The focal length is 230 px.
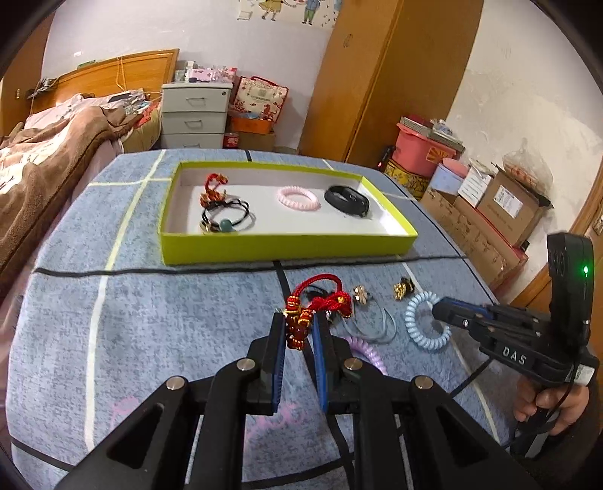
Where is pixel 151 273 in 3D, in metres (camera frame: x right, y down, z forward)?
(-0.119, 0.011, 0.162)

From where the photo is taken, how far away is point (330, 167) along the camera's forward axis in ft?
1.373

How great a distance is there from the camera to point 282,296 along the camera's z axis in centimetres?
18.5

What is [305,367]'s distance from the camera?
14.5cm

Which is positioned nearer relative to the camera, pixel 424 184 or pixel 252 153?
pixel 252 153

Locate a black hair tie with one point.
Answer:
[230, 219]

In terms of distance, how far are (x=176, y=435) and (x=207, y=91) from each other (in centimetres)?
135.6

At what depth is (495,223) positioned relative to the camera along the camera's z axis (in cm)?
66.7

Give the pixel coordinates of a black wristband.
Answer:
(347, 200)

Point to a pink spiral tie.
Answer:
(299, 198)

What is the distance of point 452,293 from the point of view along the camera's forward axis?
24.4 cm

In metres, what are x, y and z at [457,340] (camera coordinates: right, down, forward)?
(0.168, 0.086, 0.191)

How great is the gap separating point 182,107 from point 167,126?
0.140 meters

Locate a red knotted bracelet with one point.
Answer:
(213, 189)

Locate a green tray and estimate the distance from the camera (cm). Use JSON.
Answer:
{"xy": [286, 247], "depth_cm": 19.9}

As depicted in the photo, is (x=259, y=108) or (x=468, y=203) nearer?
(x=468, y=203)

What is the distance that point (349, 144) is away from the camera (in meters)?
1.043

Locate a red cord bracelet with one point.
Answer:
(320,298)

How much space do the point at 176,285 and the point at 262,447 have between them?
130 mm

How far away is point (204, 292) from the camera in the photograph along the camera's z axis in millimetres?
166

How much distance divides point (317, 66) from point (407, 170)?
1.115m

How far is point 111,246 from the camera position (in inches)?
6.56

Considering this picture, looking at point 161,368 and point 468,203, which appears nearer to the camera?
point 161,368
